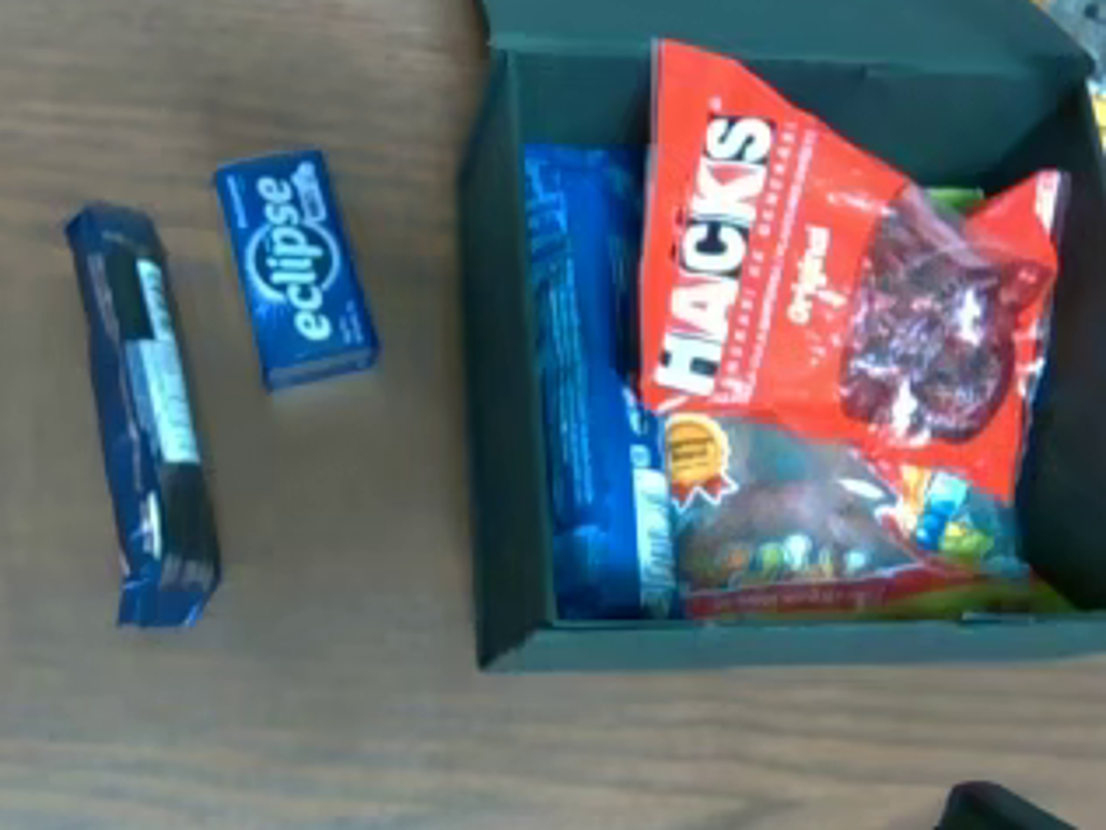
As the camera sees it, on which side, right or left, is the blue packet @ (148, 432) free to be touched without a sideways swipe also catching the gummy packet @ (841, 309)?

left

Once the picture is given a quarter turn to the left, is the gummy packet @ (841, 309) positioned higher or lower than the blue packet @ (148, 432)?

higher

